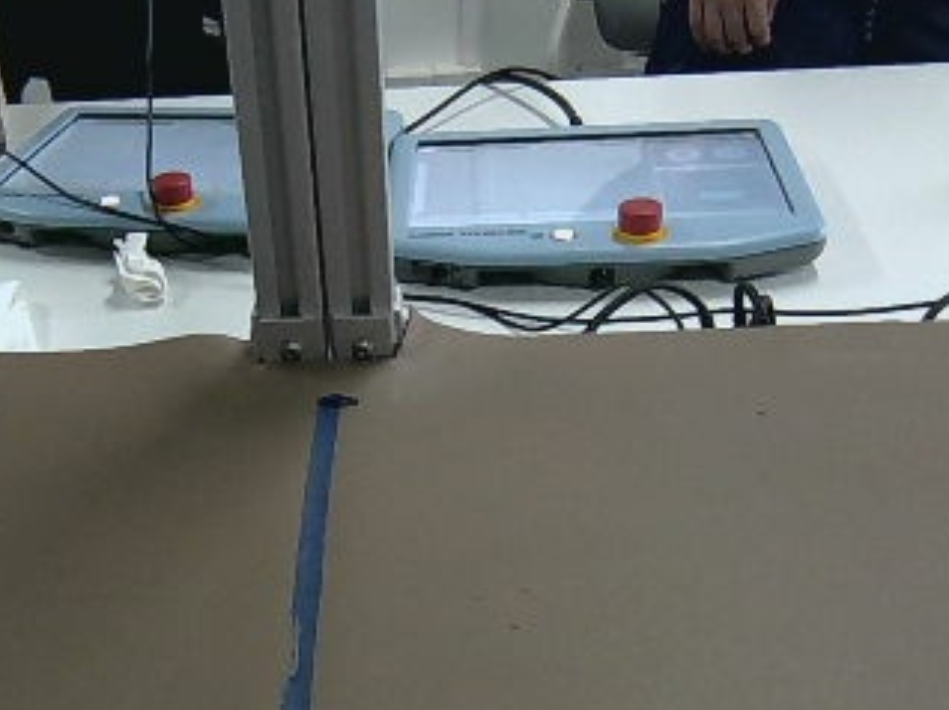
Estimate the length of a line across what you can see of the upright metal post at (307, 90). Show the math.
Real size ≈ 5.9 cm
Opposite edges: (235, 96), (380, 84)
Size in pixels = sqrt((380 - 235)^2 + (96 - 84)^2) = 145 px
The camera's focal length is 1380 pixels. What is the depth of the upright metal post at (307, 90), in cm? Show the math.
Depth = focal length * real size / size in pixels = 1380 * 5.9 / 145 = 56.2 cm
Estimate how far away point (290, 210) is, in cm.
58.9
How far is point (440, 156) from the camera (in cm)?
105.0
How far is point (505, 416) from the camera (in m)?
0.599
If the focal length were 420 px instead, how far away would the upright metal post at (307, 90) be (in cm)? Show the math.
Depth = focal length * real size / size in pixels = 420 * 5.9 / 145 = 17.1 cm
